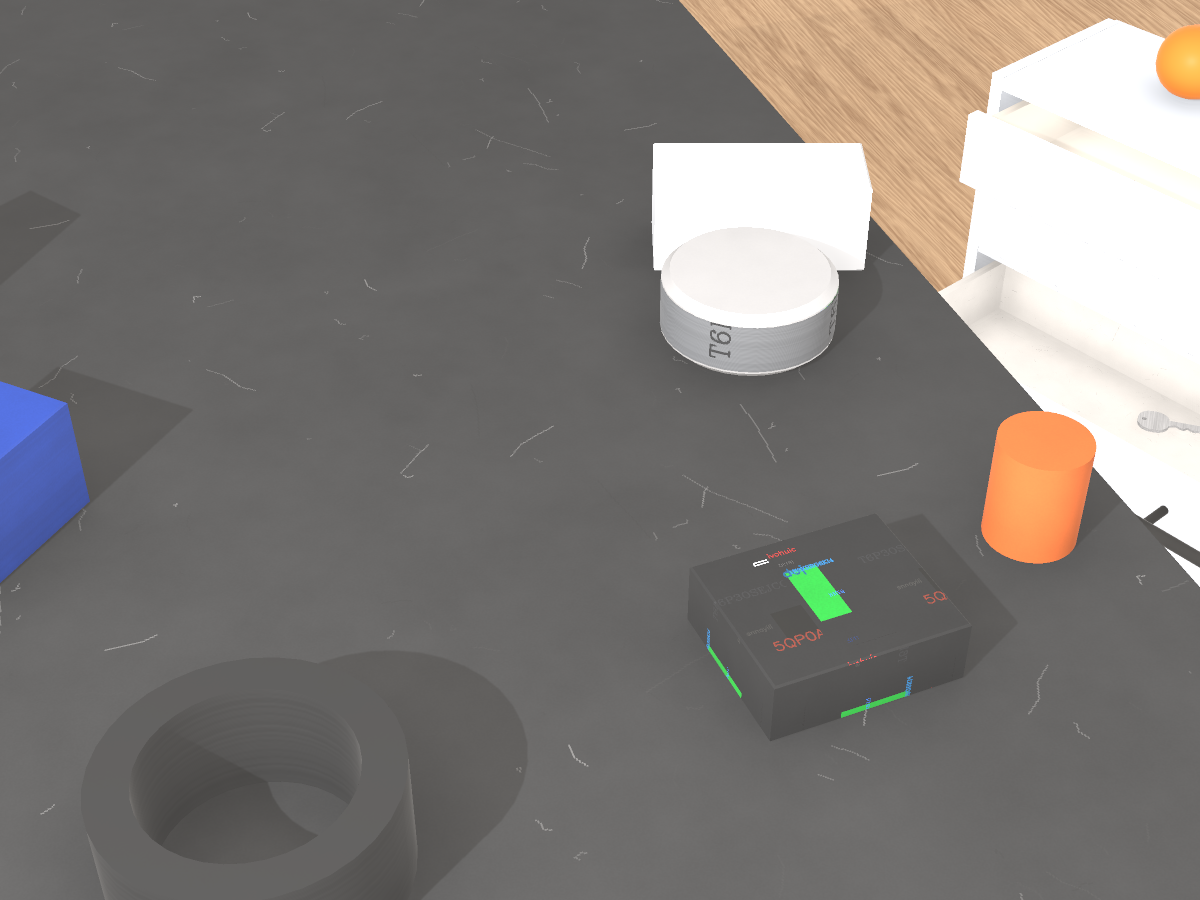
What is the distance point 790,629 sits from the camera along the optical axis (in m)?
0.674

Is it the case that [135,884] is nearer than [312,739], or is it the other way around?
[135,884]

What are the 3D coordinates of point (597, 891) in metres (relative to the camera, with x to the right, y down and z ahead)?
(-0.001, 0.151, 0.615)

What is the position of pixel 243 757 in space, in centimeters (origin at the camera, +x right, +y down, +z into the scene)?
(-12.7, 11.0, 64.3)

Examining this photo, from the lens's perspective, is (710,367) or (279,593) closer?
(279,593)

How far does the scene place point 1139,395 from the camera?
5.348 feet

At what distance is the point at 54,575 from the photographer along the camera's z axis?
2.430 ft

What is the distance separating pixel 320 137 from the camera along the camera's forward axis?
103.3 cm

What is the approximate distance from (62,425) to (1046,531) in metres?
0.407

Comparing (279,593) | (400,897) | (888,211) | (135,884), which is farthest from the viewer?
(888,211)

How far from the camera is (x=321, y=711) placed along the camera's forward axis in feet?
2.041

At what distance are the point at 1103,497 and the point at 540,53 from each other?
0.500 m

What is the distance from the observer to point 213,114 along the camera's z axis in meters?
1.055

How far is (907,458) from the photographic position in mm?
801

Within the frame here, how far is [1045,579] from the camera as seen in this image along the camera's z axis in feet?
2.422

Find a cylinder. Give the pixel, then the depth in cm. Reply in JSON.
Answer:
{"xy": [1037, 486], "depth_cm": 72.1}

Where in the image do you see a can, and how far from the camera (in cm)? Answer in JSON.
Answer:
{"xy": [748, 301], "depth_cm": 83.6}

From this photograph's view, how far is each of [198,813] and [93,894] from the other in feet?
0.152
